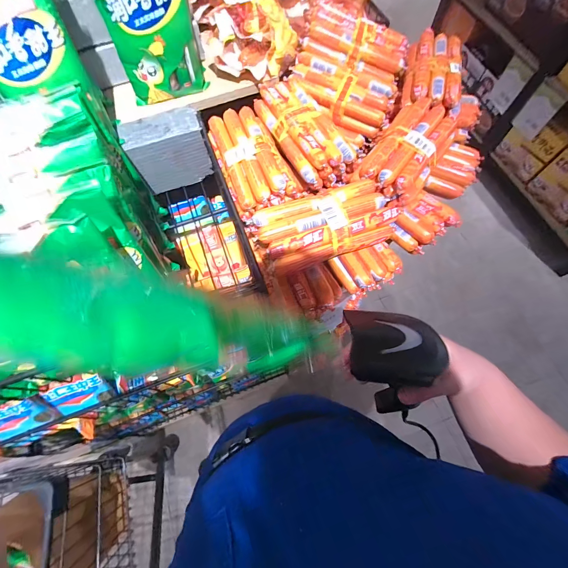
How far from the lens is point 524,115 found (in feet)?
4.820

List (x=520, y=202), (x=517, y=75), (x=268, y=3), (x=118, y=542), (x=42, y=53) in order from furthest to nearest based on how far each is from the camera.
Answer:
(x=520, y=202)
(x=517, y=75)
(x=118, y=542)
(x=268, y=3)
(x=42, y=53)

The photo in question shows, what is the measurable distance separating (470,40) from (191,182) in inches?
77.86

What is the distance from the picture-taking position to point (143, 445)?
1.271m

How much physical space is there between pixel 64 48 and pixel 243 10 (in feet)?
0.737

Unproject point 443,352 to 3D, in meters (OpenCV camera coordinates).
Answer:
(0.147, 0.063, 0.265)

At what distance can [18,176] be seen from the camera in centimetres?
27.6

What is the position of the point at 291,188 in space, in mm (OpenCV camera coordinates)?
(9, -118, 358)

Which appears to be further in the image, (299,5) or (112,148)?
(299,5)

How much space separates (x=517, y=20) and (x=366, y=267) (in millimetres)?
1810

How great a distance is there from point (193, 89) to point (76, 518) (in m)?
0.871

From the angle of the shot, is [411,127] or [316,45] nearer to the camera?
[411,127]

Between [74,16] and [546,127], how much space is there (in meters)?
1.911

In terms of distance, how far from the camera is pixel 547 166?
148.4 cm

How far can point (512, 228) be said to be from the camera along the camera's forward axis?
66.02 inches

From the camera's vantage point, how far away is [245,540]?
21.9cm

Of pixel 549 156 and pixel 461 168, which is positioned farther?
pixel 549 156

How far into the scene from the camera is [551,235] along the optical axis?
1653 mm

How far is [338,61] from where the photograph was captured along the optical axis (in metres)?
0.443

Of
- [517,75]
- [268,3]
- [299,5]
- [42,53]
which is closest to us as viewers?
[42,53]

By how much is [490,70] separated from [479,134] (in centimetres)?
32.5

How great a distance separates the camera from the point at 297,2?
1.506 feet

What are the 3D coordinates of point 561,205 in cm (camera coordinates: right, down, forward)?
(145.0, -41.0, 150.5)
